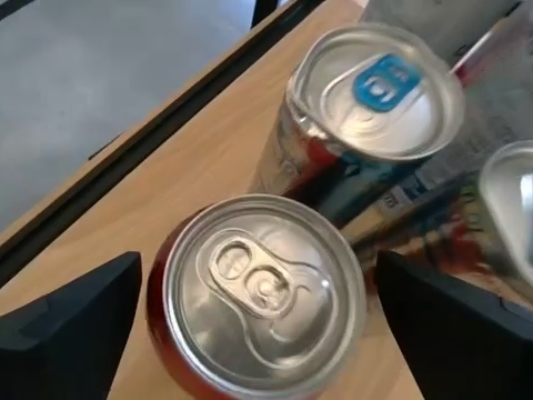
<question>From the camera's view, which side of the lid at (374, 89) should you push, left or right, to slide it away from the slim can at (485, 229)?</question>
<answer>Right</answer>
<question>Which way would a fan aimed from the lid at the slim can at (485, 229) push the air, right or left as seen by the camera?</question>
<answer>Right</answer>
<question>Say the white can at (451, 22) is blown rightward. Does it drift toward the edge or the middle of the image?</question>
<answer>The edge</answer>
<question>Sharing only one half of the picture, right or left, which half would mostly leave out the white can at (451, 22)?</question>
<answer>Left</answer>
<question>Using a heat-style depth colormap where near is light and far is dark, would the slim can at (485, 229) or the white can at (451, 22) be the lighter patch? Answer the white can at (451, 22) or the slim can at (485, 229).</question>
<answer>The slim can</answer>
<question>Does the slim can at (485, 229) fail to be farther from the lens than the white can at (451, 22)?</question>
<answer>Yes</answer>
